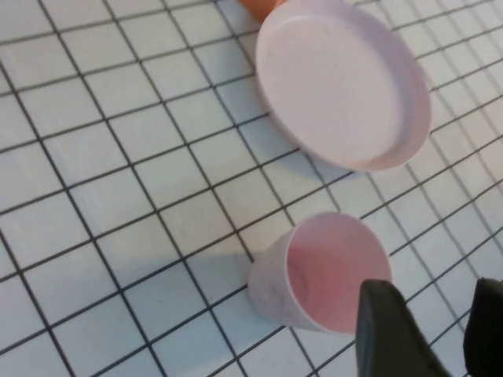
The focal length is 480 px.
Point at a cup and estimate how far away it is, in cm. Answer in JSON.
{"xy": [304, 282], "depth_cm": 36.5}
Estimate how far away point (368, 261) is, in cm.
30.9
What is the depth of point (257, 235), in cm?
37.5
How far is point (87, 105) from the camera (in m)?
0.358
